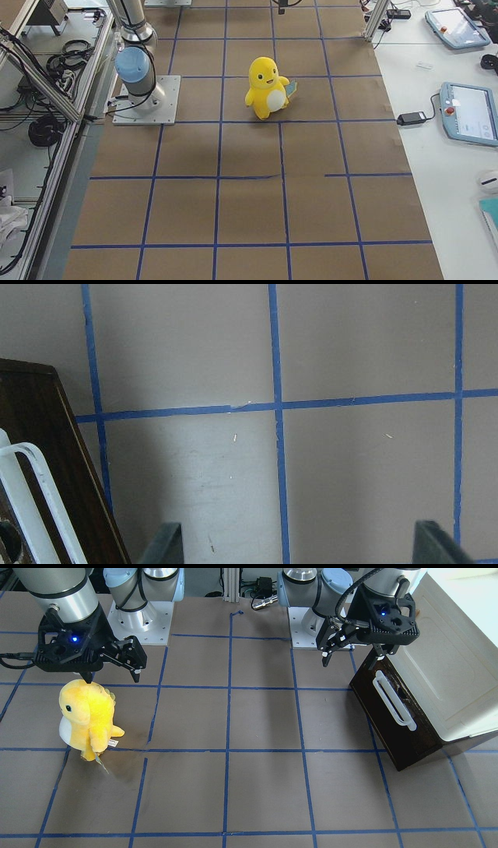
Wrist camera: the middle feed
how far is the handle at x=57, y=508 away from the gripper tips
I need it in cm. Round it. Answer: From the end effector fingertips to the handle at x=57, y=508 it is 29 cm.
